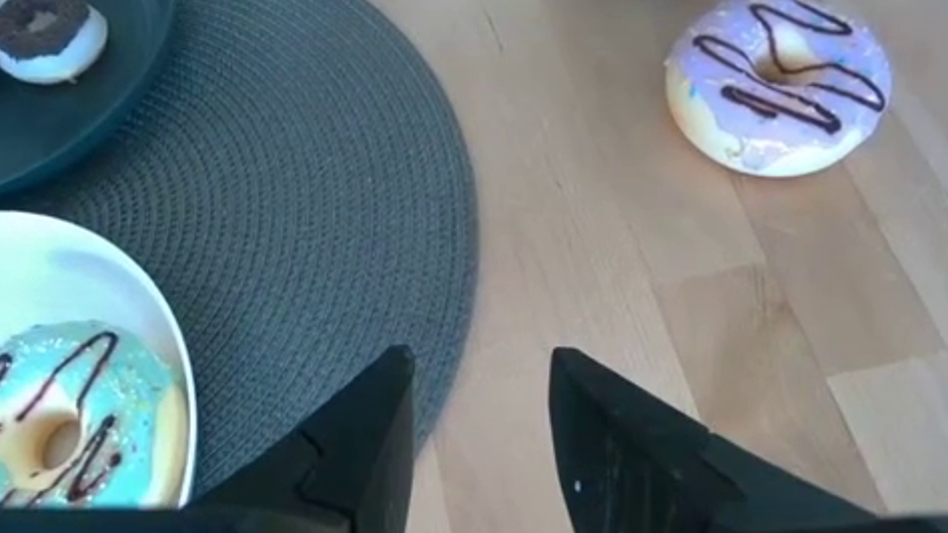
If this image were projected onto a thin translucent screen, which side of the lilac-iced donut at column 776, row 63 would the tiny sprinkled donut at column 47, row 29 seem to be on, right or left, to someone standing behind the screen? Answer in JSON.

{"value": "right"}

If the robot grabbed at the view's centre and missed the lilac-iced donut at column 776, row 63, which way should the next attempt move, left or right? Answer in JSON.

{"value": "right"}

Would you be wrong to say the tiny sprinkled donut at column 47, row 29 is in neither the centre nor the right of the picture? Answer in JSON.

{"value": "no"}

